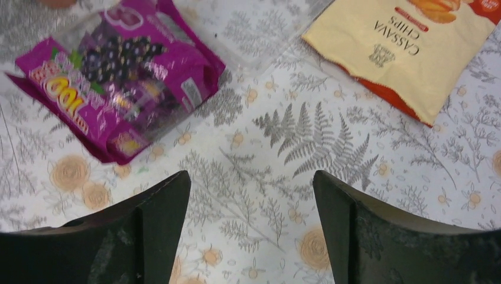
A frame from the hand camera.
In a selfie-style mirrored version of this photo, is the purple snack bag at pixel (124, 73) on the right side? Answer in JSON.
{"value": "yes"}
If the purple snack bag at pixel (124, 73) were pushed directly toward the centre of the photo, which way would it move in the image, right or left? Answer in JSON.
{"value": "right"}
